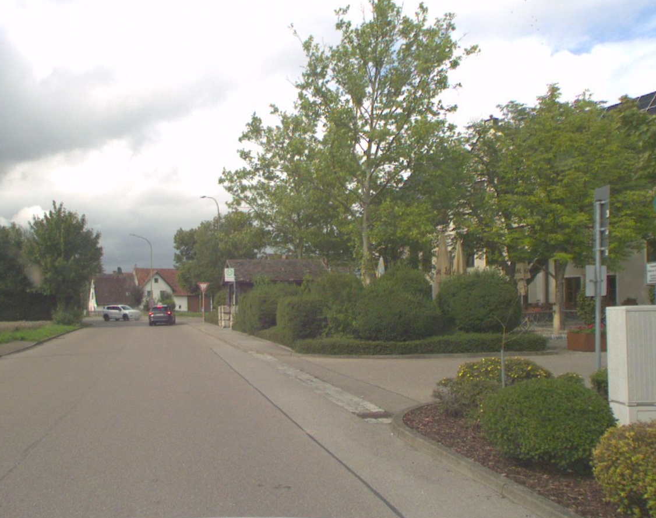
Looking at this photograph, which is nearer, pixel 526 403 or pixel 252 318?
pixel 526 403

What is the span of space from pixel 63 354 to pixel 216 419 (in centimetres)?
1255

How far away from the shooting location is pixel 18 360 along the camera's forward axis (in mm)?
15793

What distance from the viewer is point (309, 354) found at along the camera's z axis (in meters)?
16.0

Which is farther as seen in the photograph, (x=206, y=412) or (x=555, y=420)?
(x=206, y=412)

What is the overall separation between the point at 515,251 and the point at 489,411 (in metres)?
20.9

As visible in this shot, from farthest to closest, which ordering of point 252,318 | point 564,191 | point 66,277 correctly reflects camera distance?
point 66,277 → point 252,318 → point 564,191

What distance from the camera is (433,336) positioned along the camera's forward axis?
15.7m

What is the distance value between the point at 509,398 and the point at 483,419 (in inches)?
12.2

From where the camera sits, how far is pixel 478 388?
21.7ft

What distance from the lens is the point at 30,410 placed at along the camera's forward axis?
25.3 feet

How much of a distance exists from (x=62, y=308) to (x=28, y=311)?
14.4 feet

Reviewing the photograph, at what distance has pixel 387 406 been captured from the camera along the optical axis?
8.45m

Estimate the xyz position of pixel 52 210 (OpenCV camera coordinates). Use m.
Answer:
(-20.61, -3.62, 39.51)

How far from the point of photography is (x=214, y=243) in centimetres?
4181

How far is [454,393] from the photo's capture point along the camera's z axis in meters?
7.32

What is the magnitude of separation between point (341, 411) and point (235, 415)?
1483mm

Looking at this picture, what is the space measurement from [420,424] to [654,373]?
94.6 inches

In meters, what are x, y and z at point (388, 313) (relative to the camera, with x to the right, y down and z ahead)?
(1.47, 1.45, 15.44)

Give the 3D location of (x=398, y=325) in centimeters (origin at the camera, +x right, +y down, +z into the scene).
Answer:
(174, 176, 1551)

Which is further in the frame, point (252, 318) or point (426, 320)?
point (252, 318)

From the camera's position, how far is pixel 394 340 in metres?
15.7

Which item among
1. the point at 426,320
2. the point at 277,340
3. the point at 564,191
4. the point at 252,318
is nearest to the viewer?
the point at 426,320
